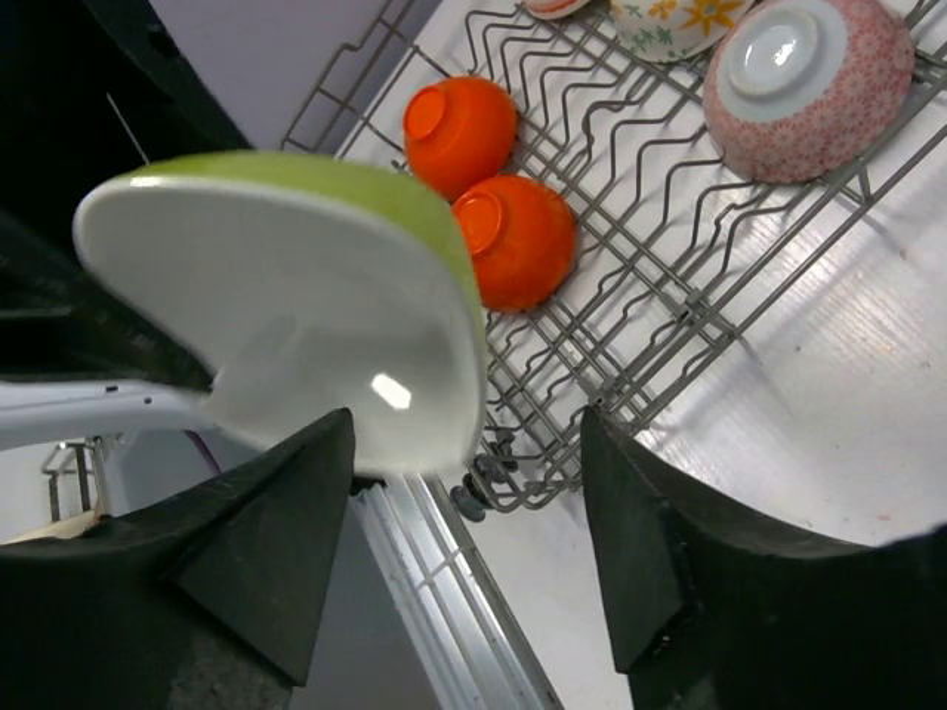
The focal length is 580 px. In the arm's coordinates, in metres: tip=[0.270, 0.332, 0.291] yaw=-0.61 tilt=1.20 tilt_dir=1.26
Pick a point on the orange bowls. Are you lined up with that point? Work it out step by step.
Orange bowls: at (518, 237)
Spot straight below the gripper: (464, 424)
Offset right in the image ≈ -0.125 m, after correcting for the viewing angle (in raw pixels, the point is right of the landing spot)
Offset up in the image ≈ 0.159 m
Image right, in the arm's axes = (cos(yaw), sin(yaw)) = (cos(-0.61), sin(-0.61)) = (0.820, -0.573)
Image up, in the arm's axes = (-sin(yaw), cos(yaw)) = (0.573, 0.820)
Move = offset right × image right + offset up × image up = -0.125 × (0.820, -0.573) + 0.159 × (0.573, 0.820) = (-0.011, 0.202) m
Goal = tip + move = (0.270, 0.332) + (-0.011, 0.202) = (0.259, 0.534) m
Distance to move = √((-0.011)² + 0.202²) = 0.202 m
Lined up (within 0.02 m)? 0.202 ≥ 0.02, so no
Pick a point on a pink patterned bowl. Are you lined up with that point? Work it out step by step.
Pink patterned bowl: at (807, 67)
Spot straight below the gripper: (464, 424)
Offset right in the image ≈ 0.068 m
Offset up in the image ≈ 0.203 m
Image right, in the arm's axes = (cos(yaw), sin(yaw)) = (cos(-0.61), sin(-0.61)) = (0.820, -0.573)
Image up, in the arm's axes = (-sin(yaw), cos(yaw)) = (0.573, 0.820)
Move = offset right × image right + offset up × image up = 0.068 × (0.820, -0.573) + 0.203 × (0.573, 0.820) = (0.172, 0.127) m
Goal = tip + move = (0.270, 0.332) + (0.172, 0.127) = (0.442, 0.459) m
Distance to move = √(0.172² + 0.127²) = 0.214 m
Lined up (within 0.02 m)? 0.214 ≥ 0.02, so no
